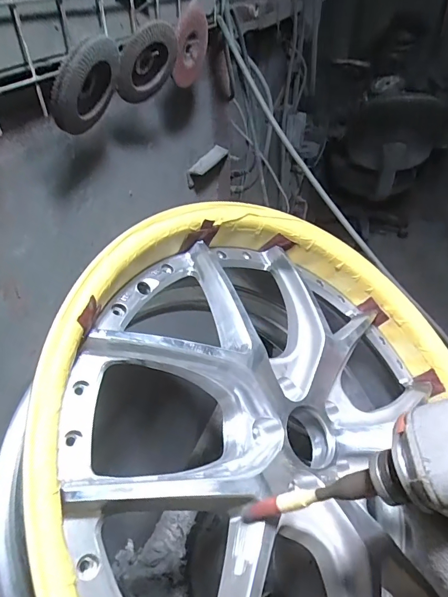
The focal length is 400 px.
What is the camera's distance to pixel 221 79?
0.687m

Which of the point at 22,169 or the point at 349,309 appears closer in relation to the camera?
the point at 22,169

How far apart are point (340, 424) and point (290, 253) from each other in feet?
0.718

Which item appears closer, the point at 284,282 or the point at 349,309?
the point at 284,282

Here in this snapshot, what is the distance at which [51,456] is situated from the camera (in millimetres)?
242

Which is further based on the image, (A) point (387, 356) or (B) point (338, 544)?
(A) point (387, 356)

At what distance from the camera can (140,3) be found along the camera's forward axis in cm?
46.8

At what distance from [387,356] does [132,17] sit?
0.522 meters

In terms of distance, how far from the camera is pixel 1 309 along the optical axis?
1.445ft

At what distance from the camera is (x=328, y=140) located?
1685mm

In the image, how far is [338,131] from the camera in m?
1.674

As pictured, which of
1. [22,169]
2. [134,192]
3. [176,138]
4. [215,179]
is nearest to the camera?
[22,169]

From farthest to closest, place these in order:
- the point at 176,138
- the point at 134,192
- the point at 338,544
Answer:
the point at 176,138 → the point at 134,192 → the point at 338,544

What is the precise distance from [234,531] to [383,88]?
1738 millimetres

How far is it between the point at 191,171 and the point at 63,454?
1.794 ft

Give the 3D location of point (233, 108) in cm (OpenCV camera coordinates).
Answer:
(1.8, -35.9, 74.8)

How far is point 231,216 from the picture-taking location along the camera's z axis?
0.448 metres

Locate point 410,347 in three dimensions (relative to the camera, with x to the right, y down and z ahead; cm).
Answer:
(25.0, 6.6, 53.2)

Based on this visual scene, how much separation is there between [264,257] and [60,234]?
0.257 meters

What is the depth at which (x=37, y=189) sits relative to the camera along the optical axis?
0.441 m

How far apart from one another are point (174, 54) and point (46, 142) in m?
0.193

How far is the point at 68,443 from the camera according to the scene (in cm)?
29.9

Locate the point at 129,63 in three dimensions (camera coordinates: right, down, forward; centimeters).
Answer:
(-10.6, -26.3, 44.3)
